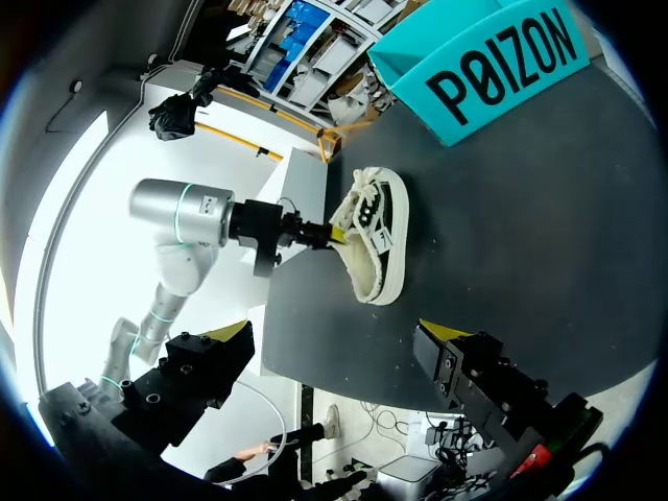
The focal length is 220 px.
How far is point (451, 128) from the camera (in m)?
0.283
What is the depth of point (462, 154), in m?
0.294
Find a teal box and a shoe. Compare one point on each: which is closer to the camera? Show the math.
Teal box: pixel (467, 82), depth ~ 20.2 cm
Shoe: pixel (372, 214), depth ~ 34.2 cm
Depths: 20.2 < 34.2
Closer to the camera: teal box
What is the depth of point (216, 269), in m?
1.498
